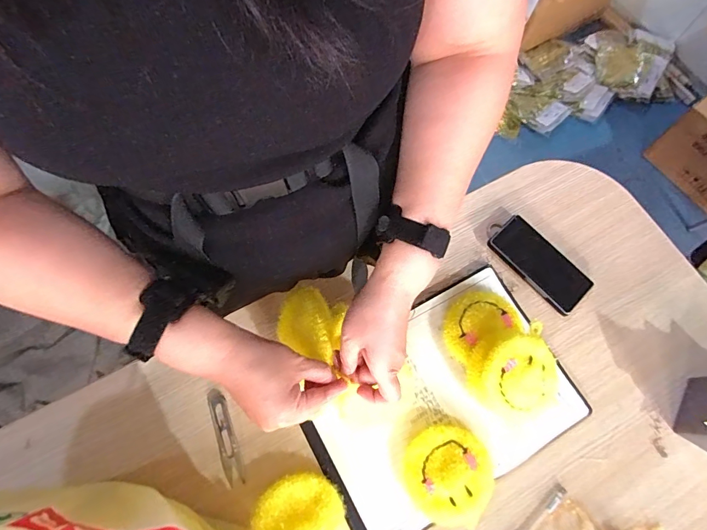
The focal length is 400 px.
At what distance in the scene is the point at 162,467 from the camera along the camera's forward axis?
0.542 metres

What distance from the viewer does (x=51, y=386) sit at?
102.7cm

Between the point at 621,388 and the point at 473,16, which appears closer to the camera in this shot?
the point at 473,16

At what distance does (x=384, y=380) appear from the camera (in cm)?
38.1

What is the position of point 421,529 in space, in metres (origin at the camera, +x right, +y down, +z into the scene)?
(0.089, 0.341, 0.515)

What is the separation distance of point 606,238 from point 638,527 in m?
0.412

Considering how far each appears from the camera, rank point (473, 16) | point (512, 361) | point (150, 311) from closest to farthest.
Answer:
point (473, 16), point (150, 311), point (512, 361)

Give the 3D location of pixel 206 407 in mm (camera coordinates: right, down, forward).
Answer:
(-204, 198, 572)

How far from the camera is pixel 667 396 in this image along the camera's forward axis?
571mm

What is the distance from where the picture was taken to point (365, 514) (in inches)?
20.63

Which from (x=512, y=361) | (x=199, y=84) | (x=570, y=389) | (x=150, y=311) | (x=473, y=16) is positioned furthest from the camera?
(x=570, y=389)

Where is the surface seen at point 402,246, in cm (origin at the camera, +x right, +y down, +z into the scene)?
(4.6, -1.7, 36.5)

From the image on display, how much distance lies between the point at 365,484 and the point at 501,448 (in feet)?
0.633

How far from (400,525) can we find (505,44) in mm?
557

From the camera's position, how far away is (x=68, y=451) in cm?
55.5

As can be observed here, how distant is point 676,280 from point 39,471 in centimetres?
95.9

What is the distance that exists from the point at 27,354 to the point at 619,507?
1152mm

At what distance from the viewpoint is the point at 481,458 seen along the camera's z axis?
52.1 cm

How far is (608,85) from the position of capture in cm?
156.7

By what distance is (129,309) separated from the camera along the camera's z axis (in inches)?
12.98

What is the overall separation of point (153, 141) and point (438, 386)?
1.530 feet

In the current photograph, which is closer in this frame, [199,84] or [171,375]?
[199,84]

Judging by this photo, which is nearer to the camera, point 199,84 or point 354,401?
point 199,84
